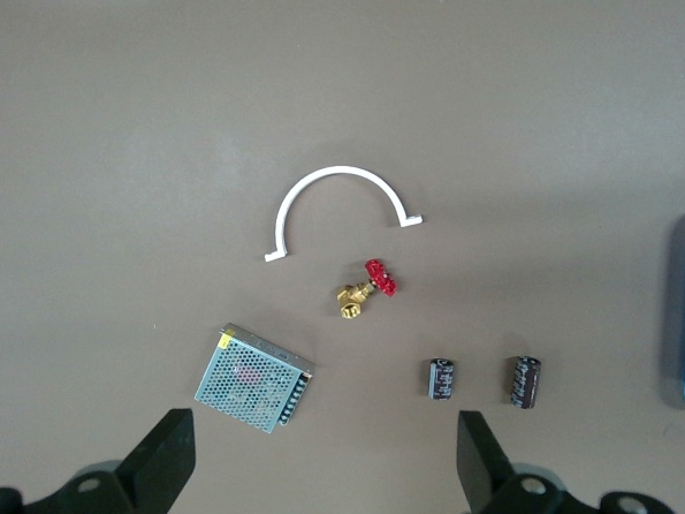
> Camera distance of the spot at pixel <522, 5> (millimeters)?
520
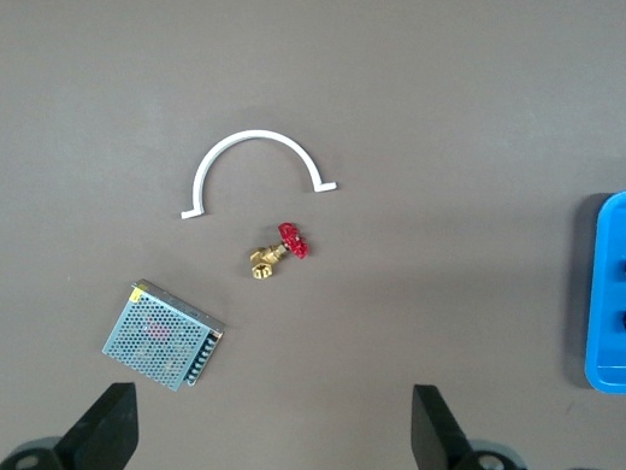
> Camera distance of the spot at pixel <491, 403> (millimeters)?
643
